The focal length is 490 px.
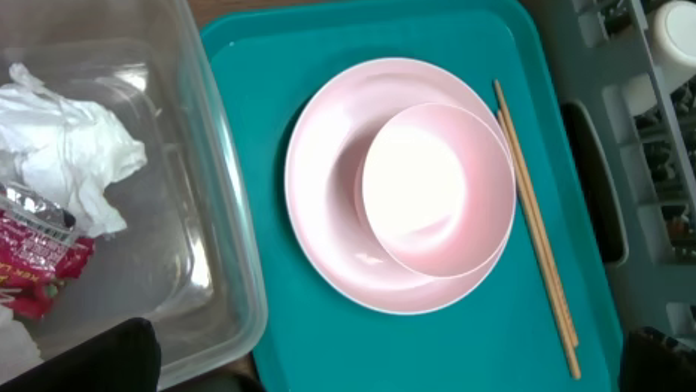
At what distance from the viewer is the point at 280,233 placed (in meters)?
0.34

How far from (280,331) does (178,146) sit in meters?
0.14

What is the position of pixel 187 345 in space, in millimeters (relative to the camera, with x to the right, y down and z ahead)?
(-91, 85, 291)

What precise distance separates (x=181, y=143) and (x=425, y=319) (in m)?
0.21

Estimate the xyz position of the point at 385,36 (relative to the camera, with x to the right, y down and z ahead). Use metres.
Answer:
(0.030, -0.126, 0.377)

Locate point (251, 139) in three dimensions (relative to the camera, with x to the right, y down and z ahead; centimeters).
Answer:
(-6.5, -3.9, 33.7)

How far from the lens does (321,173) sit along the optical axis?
1.126 ft

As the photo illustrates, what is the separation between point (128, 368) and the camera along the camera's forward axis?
90mm

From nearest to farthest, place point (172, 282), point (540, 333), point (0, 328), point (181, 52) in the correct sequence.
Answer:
point (181, 52), point (0, 328), point (172, 282), point (540, 333)

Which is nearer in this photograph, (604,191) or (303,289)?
(303,289)

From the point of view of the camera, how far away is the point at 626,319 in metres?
0.42

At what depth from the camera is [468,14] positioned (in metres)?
0.40

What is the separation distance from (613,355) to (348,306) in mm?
255

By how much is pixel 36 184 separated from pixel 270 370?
173mm

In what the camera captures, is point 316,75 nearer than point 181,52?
No

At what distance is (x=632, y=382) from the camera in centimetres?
8.9

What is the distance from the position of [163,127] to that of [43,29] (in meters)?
0.08

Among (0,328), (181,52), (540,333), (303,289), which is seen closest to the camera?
(181,52)

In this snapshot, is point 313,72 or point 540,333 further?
point 540,333

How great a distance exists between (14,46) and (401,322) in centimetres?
29.3

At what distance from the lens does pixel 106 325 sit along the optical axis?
297 millimetres

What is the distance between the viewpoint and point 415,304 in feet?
1.13

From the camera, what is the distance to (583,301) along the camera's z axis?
42.0cm
